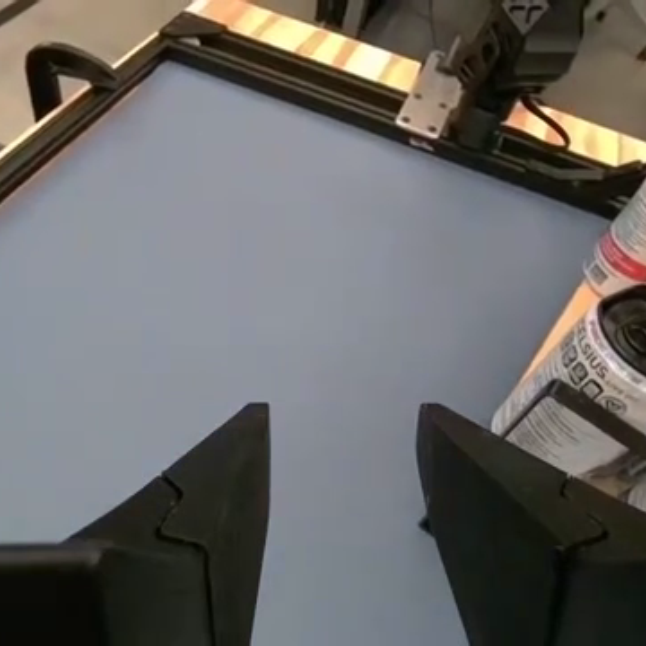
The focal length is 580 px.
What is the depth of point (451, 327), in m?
0.504
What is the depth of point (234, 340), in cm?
45.9
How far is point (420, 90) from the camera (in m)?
0.692
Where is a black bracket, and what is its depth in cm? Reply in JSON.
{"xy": [56, 60], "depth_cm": 58.4}
